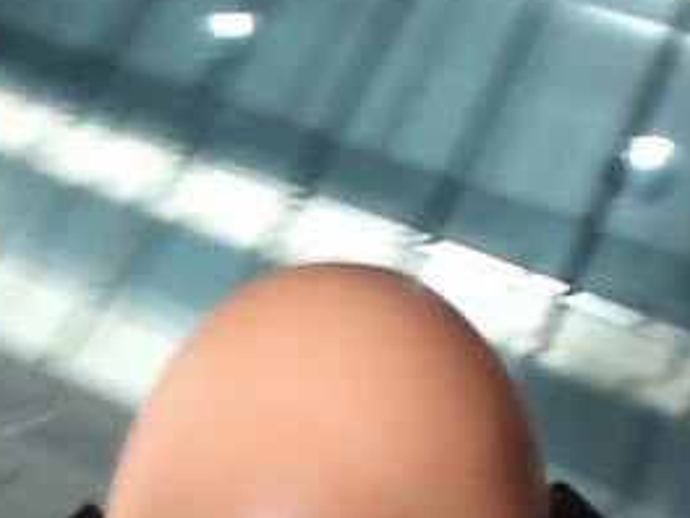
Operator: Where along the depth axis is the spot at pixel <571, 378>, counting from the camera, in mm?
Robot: Approx. 226 mm
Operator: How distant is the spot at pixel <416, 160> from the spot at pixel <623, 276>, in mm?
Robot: Approx. 50 mm
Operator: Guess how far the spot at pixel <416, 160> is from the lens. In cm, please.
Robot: Approx. 25 cm
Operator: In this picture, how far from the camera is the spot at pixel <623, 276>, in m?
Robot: Approx. 0.24 m
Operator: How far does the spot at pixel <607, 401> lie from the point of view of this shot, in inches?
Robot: Approx. 9 in
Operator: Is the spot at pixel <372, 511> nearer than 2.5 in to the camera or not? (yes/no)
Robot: No
